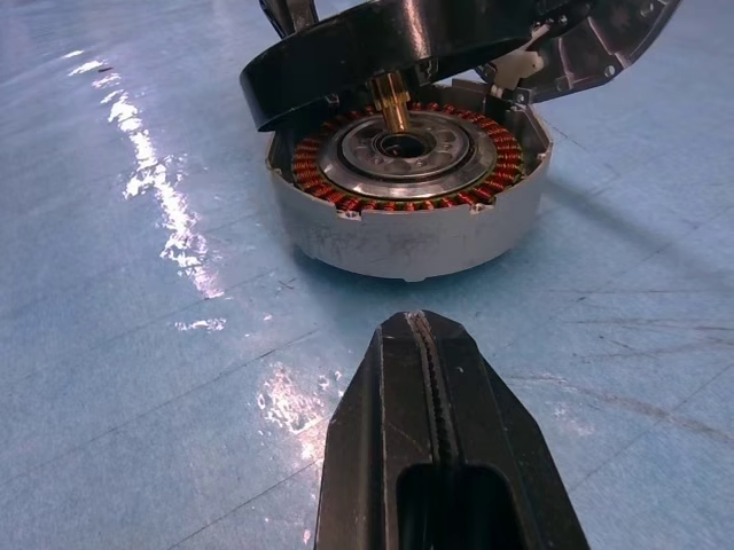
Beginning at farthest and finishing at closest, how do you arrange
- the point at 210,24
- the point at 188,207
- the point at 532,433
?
the point at 210,24 > the point at 188,207 > the point at 532,433

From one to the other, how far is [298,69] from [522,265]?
0.315 ft

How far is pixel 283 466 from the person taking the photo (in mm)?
113

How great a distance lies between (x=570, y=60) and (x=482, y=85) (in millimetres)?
38

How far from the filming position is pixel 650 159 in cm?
19.5

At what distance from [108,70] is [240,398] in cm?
32.0

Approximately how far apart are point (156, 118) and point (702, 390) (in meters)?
0.29

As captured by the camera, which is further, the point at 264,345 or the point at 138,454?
the point at 264,345

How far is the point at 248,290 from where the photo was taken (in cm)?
15.8

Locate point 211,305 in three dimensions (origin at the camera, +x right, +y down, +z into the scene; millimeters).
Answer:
(-51, 10, 154)

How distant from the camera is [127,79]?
31.7 centimetres

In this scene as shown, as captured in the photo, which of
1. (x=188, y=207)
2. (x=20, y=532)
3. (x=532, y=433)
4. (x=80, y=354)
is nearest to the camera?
(x=532, y=433)

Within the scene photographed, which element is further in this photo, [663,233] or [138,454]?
[663,233]

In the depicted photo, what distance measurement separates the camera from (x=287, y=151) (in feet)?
0.54

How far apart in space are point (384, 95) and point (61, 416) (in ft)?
0.47

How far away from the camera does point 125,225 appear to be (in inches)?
7.50

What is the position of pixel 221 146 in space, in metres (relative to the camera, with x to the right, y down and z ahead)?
(-0.073, -0.068, 0.235)

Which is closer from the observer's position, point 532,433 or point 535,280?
point 532,433

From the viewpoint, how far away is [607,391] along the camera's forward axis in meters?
0.12

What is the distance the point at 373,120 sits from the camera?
175mm

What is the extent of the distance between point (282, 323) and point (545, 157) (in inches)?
3.83

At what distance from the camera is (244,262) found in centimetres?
16.8

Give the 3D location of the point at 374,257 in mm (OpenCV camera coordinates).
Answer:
(4, -5, 135)
